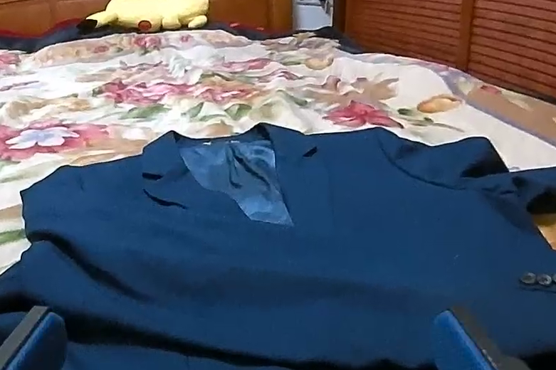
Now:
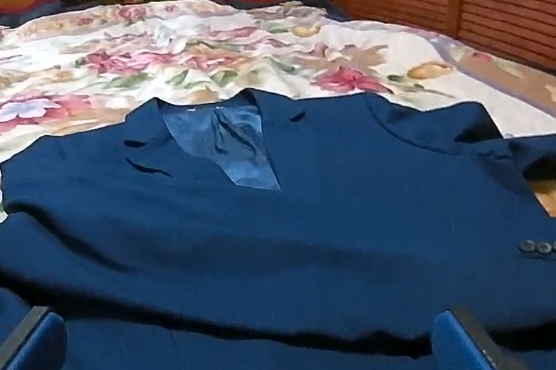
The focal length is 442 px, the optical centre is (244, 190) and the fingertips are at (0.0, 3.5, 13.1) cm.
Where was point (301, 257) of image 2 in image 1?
[311, 290]
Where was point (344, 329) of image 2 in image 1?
[351, 357]
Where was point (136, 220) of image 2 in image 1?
[154, 251]
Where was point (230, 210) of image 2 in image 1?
[244, 243]
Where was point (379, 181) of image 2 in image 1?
[388, 216]
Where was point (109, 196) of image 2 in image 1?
[128, 228]
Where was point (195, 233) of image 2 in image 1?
[211, 265]
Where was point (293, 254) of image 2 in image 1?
[304, 287]
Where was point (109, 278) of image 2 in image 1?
[129, 306]
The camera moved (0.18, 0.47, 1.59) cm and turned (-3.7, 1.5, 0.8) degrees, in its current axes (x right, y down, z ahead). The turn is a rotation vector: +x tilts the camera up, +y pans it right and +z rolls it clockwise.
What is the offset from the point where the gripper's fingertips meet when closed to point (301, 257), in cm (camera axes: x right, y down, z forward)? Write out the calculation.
Same point in image 1: (311, 290)
Lens distortion: small
With the camera's turn undone = (311, 290) rotated by (3.7, -1.5, -0.8) degrees = (300, 259)
Parallax in y = 259 - 257 = 2 px, too small to triangulate
Depth by eye: about 26.3 cm
Right of the camera = (x - centre x) * depth / focal length = (301 - 244) * 26.3 / 442 = 3.4 cm
Down from the camera = (y - centre y) * depth / focal length = (257 - 190) * 26.3 / 442 = 4.0 cm
From the fingertips = (right, down, depth) - fingertips = (3.4, 4.0, 26.3) - (0.0, 3.5, 13.1) = (3.4, 0.5, 13.2) cm
Is that point where the fingertips would close? no
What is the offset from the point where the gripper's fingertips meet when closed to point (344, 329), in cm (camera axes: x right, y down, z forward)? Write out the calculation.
Same point in image 1: (351, 357)
Lens distortion: too large to triangulate
Depth by eye: about 21.7 cm
Right of the camera: about 5.2 cm
Down from the camera: about 7.2 cm
From the fingertips = (right, down, depth) - fingertips = (5.2, 7.2, 21.7) - (0.0, 3.5, 13.1) = (5.2, 3.7, 8.6) cm
Is that point where the fingertips would close? no
